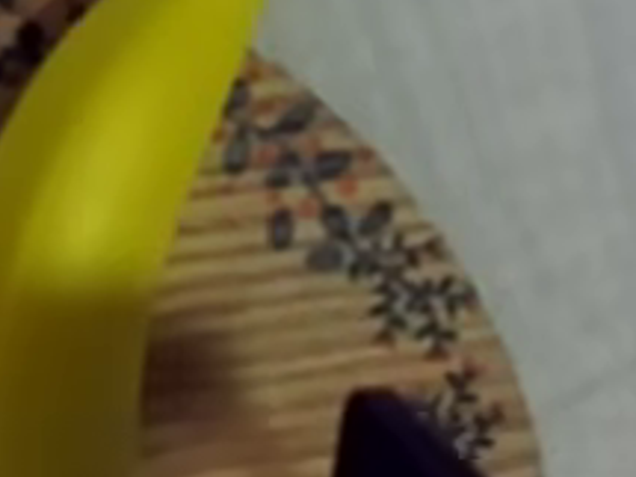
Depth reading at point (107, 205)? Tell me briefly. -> 17.4cm or so.
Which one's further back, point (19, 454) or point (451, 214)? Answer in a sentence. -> Point (451, 214) is the farther one.
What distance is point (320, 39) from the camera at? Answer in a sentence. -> I'd say 23.8cm.
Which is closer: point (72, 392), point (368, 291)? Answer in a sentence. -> It's point (72, 392).
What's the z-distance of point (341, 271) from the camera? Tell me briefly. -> Close to 22.6cm.
